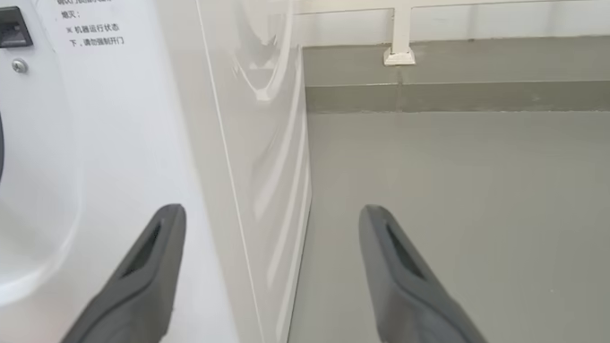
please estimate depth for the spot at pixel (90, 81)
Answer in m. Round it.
0.23 m
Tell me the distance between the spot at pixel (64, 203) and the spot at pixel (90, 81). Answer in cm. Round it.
12 cm
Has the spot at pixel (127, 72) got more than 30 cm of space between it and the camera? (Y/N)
N
